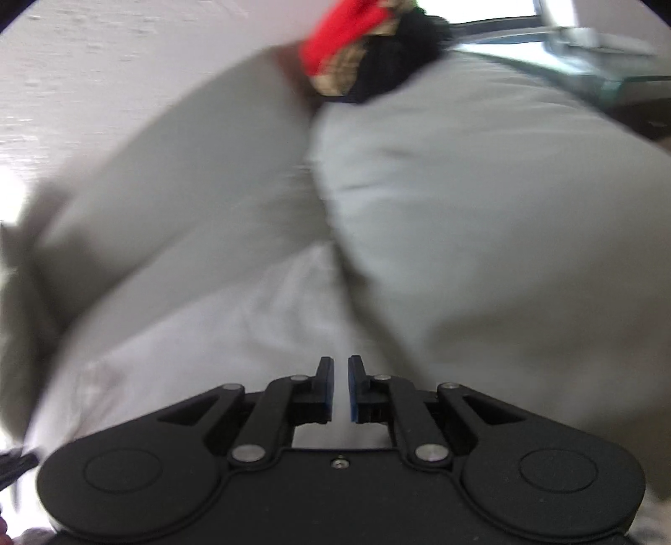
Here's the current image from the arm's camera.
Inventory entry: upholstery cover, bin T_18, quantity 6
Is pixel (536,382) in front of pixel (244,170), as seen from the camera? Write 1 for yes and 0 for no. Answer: 1
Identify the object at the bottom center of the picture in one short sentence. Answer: It is a black robotic gripper with two fingers.
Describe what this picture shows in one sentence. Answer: A black two-fingered gripper points toward a grey couch with cushions, with a bundle of red, black and patterned tan fabric resting on top.
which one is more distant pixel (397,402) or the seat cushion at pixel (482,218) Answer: the seat cushion at pixel (482,218)
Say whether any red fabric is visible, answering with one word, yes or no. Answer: Yes
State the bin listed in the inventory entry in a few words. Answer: Bin T_18
